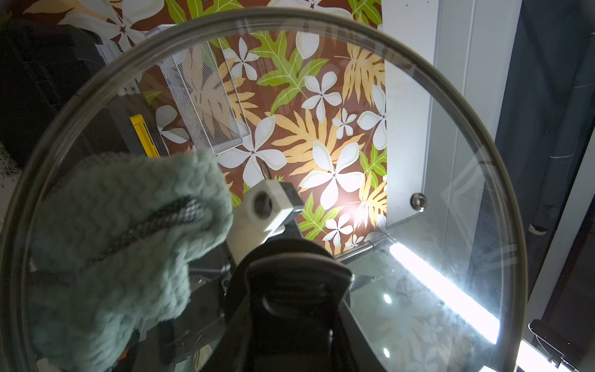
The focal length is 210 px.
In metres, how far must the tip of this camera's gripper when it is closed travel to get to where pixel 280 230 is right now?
0.092

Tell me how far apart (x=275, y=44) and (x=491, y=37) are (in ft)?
4.664

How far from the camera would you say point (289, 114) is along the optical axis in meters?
0.677

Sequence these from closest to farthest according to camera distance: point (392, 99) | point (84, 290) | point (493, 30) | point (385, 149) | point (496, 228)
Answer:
point (84, 290), point (496, 228), point (392, 99), point (385, 149), point (493, 30)

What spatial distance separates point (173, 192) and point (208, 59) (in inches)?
23.21

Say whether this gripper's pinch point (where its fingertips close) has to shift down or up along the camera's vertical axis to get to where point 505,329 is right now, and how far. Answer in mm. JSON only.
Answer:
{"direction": "down", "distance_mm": 35}

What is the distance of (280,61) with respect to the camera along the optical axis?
62.7 centimetres

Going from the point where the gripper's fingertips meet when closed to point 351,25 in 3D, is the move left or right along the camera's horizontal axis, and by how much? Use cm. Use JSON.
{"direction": "right", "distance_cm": 3.1}

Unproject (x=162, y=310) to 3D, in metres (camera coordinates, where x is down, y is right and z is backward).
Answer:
(0.062, -0.070, -0.109)

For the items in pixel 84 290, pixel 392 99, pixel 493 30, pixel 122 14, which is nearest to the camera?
pixel 84 290

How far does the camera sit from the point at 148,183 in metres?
0.108

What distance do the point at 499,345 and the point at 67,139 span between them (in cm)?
27.1

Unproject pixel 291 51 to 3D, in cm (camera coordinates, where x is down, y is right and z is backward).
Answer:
(-37.2, -1.2, -62.9)

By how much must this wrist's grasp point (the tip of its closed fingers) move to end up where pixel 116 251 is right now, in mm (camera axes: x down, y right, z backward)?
(-17, -93, -12)

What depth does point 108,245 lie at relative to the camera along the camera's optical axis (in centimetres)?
10.8

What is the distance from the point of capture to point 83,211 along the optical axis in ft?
0.347

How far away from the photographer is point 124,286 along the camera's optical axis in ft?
0.344

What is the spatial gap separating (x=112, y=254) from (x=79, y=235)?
0.019 metres

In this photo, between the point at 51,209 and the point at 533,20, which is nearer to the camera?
the point at 51,209

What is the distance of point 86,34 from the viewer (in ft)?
1.135

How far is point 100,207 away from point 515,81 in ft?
6.973

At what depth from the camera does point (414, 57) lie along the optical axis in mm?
123

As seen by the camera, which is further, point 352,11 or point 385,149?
point 385,149

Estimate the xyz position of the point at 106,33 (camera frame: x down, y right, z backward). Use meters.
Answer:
(-0.337, -0.453, -0.499)

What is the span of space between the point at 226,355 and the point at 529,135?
2430mm

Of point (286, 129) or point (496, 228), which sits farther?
point (286, 129)

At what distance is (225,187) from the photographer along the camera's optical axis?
123 millimetres
